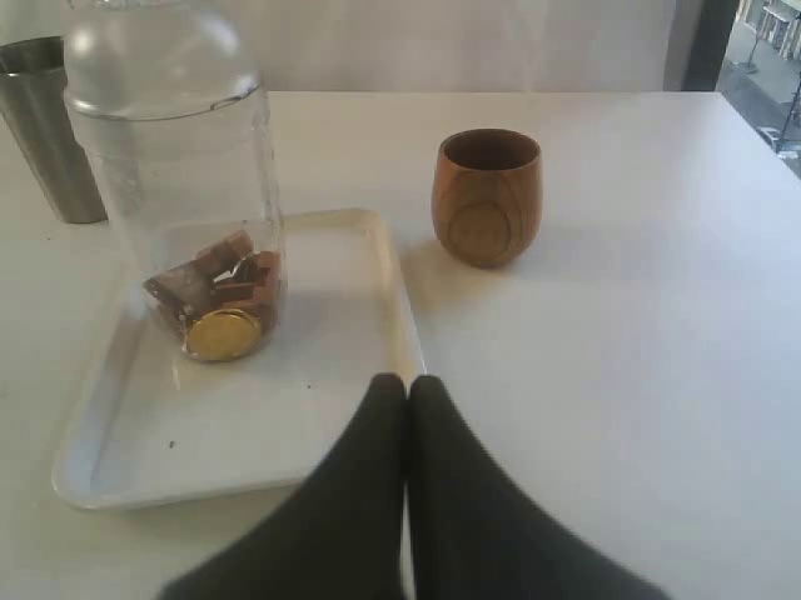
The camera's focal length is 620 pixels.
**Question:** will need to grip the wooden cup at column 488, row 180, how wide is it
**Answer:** 7.6cm

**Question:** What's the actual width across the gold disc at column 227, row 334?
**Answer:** 4.0cm

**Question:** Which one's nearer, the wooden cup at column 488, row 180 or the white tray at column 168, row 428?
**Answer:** The white tray

